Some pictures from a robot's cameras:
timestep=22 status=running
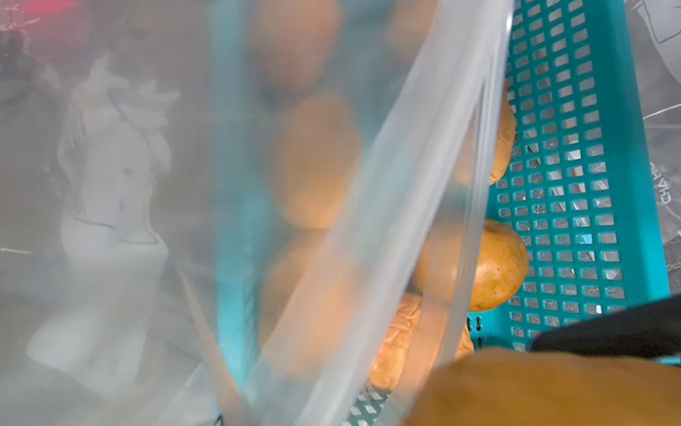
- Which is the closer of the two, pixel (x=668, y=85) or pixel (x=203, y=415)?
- pixel (x=203, y=415)
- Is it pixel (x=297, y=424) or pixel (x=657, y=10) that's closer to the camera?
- pixel (x=297, y=424)
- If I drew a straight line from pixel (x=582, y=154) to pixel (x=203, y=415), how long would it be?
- 30.4 centimetres
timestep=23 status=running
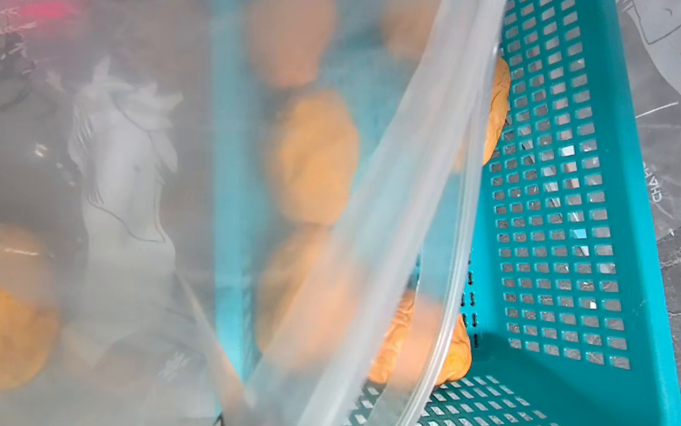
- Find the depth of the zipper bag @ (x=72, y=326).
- 25.2 centimetres
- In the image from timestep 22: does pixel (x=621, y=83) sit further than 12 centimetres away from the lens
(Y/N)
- Y
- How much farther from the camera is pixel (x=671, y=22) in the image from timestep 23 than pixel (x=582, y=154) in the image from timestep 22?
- 10.9 centimetres
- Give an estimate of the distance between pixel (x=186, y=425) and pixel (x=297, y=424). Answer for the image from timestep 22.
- 23.3 centimetres
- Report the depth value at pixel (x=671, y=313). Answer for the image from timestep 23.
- 44.4 centimetres
